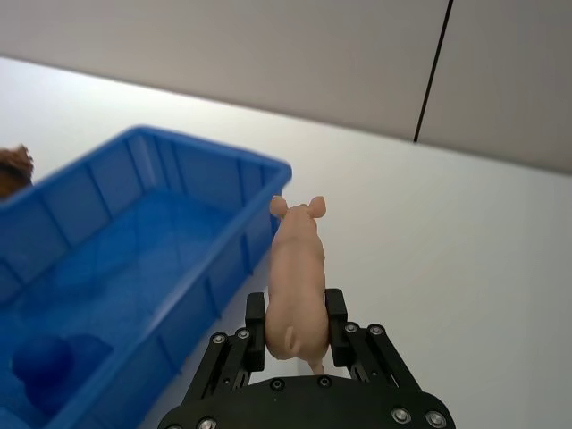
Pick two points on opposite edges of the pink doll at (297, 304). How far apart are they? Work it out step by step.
Real span ≈ 7.6 cm
Edge pixels: (297, 206), (297, 357)
Span in pixels = 357 − 206 = 151 px
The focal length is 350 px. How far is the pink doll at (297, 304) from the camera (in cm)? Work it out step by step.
Depth = focal length × real span / span in pixels = 350 × 7.6 / 151 = 17.6 cm
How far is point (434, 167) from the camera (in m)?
0.419
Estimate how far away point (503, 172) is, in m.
0.409
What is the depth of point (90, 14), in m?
0.568
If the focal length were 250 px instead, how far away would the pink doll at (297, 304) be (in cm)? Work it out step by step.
Depth = focal length × real span / span in pixels = 250 × 7.6 / 151 = 12.6 cm
